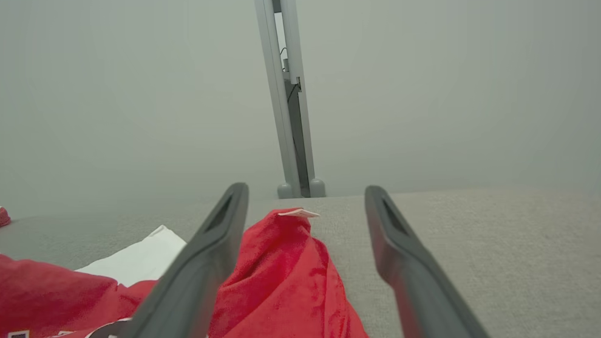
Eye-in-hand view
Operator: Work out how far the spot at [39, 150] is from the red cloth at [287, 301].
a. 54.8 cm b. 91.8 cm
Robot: b
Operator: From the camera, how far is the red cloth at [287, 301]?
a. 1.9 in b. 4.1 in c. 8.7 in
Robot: c
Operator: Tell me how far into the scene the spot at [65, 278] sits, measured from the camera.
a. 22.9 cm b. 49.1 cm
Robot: a
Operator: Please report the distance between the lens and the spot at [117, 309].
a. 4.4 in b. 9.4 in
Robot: b
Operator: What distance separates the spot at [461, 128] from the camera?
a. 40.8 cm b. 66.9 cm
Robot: b
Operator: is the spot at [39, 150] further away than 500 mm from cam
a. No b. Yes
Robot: b
